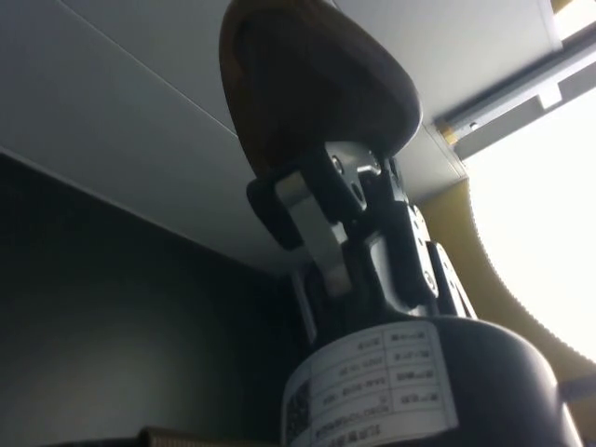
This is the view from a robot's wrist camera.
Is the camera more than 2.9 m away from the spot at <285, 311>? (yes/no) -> no
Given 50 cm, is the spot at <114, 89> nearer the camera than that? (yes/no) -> no
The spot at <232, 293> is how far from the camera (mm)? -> The depth is 1858 mm.
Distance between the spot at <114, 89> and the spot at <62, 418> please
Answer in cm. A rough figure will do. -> ~66 cm
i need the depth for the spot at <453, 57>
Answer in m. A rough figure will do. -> That's 1.19 m.
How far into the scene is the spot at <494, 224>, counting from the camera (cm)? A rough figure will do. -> It's roughly 152 cm from the lens.
